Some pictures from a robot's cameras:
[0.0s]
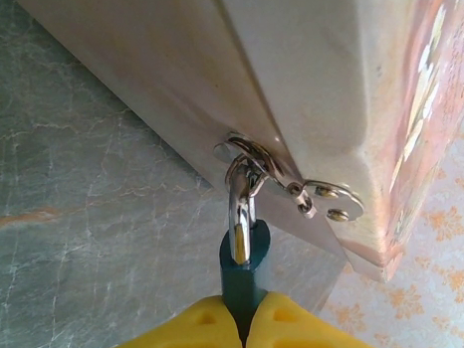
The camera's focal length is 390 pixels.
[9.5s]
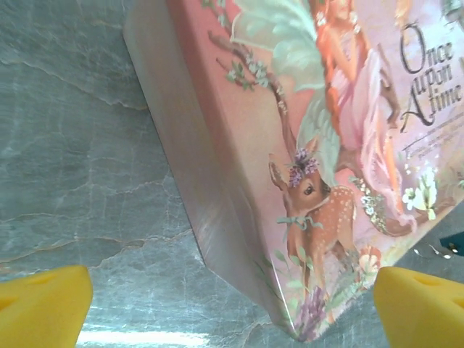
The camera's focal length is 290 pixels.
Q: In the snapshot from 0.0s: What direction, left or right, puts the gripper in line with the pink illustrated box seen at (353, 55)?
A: To center on the pink illustrated box seen at (353, 55), the arm must translate right.
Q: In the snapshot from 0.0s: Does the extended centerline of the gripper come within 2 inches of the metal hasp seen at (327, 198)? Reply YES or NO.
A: YES.
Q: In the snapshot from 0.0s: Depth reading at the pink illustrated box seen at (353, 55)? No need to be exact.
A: The depth of the pink illustrated box seen at (353, 55) is 2 inches.
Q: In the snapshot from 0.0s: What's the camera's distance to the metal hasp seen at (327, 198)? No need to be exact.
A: Relative to the camera, the metal hasp seen at (327, 198) sits at a depth of 3 inches.
